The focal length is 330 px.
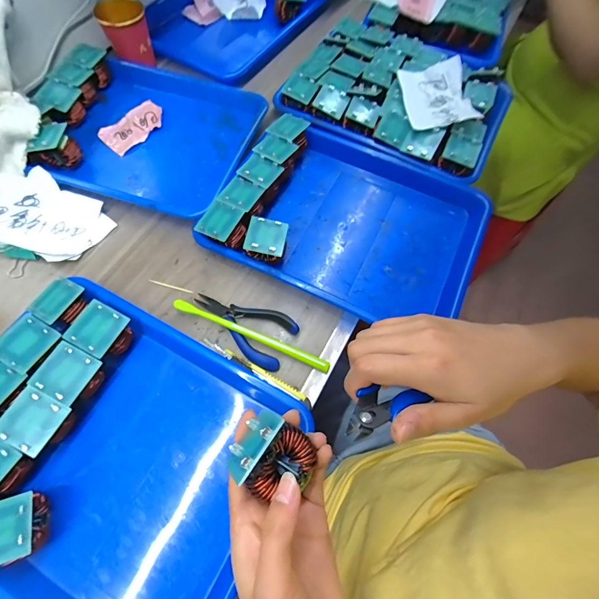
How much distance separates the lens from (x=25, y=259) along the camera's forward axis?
1.360 ft

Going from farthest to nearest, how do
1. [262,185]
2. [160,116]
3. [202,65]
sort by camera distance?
[202,65]
[160,116]
[262,185]

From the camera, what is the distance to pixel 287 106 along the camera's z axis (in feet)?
1.707

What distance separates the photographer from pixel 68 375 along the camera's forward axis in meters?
0.313

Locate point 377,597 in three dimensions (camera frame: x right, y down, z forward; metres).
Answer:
(0.058, 0.221, 0.245)

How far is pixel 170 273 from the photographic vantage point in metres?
0.415

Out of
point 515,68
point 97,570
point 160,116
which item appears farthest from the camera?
point 515,68

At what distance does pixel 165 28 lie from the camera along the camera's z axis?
2.128ft

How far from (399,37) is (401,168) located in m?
0.300

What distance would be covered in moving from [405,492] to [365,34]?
71.2cm

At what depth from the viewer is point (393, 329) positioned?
0.747 feet

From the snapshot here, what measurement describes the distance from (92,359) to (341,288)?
0.278m

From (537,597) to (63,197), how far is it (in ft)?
1.955

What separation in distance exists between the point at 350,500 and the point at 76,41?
30.03 inches

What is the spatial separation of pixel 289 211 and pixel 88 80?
1.263ft

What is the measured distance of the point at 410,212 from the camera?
0.461 metres

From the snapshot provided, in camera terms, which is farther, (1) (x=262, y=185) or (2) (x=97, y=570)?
(1) (x=262, y=185)

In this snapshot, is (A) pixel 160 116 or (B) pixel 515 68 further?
(B) pixel 515 68

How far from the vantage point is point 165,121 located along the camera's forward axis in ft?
1.690

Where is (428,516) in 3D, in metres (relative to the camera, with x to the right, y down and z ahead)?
(0.116, 0.196, 0.297)

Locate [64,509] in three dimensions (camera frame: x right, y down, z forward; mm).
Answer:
(-220, 196, 307)

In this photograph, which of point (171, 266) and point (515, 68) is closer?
point (171, 266)

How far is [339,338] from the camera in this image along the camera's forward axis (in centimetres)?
38.4
